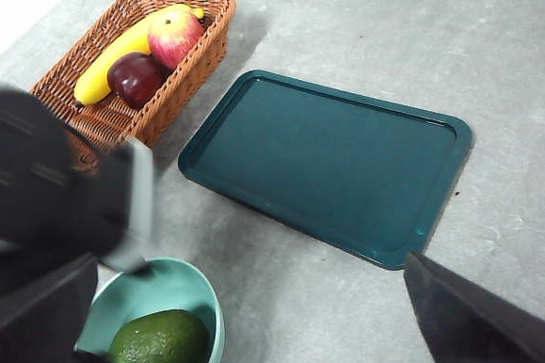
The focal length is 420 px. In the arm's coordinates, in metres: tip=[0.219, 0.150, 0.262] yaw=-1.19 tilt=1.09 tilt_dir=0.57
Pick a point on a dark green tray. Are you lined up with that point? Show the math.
Dark green tray: at (328, 166)
Going straight down, the gripper lands: below the image
Error right in the image ~ 0.003 m
Error up in the image ~ 0.207 m
Image right, in the arm's axes = (cos(yaw), sin(yaw)) = (cos(-1.19), sin(-1.19)) = (0.372, -0.928)
Image up, in the arm's axes = (-sin(yaw), cos(yaw)) = (0.928, 0.372)
Move = error right * image right + error up * image up = 0.003 * (0.372, -0.928) + 0.207 * (0.928, 0.372) = (0.193, 0.074) m
New position = tip + move = (0.219, 0.150) + (0.193, 0.074) = (0.412, 0.224) m
Distance to move = sqrt(0.193**2 + 0.074**2) = 0.207 m
Lined up (within 0.02 m)? 0.207 >= 0.02, so no
